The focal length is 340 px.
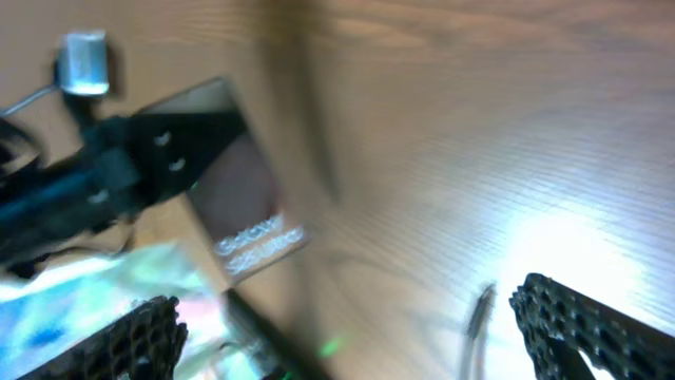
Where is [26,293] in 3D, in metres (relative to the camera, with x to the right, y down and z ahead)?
(-0.666, 0.229, 0.735)

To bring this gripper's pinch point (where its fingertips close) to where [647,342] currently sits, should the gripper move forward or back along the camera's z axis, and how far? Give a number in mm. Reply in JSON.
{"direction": "back", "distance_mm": 36}

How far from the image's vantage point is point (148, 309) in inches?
3.36

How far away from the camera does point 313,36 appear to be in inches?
12.13

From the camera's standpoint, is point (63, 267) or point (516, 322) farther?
point (63, 267)

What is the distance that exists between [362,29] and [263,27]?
14.5cm

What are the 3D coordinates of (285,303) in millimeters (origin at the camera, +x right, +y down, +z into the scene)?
(-66, 155, 461)

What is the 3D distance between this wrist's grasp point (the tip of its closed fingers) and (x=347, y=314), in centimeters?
28.4

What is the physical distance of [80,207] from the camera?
0.235 m

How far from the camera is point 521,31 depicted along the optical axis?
0.611 ft

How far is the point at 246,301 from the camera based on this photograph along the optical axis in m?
0.559

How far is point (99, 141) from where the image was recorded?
0.218 metres

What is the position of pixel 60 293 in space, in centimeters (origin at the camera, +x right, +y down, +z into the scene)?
(-63.0, 24.3, 78.0)

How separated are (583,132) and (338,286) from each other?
261 millimetres

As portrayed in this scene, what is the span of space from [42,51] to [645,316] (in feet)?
2.819

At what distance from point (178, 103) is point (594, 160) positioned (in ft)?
0.900

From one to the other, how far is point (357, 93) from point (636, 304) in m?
0.224

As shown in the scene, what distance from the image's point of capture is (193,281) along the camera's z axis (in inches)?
38.92

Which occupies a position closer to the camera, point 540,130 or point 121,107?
point 540,130

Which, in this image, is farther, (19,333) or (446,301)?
(19,333)

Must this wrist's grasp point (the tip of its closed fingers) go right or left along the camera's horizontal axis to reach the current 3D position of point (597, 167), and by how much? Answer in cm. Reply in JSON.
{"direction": "right", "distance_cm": 13.5}

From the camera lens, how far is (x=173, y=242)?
811 mm

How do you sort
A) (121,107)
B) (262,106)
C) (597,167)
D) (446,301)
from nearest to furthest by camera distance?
(597,167) < (446,301) < (262,106) < (121,107)

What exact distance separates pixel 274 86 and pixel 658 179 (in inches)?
12.61

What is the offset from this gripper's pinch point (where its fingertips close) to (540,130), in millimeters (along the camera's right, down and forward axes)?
(115, -67, 95)

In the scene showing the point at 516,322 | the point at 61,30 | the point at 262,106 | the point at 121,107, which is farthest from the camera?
the point at 121,107

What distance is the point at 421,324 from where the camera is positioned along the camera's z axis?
0.287m
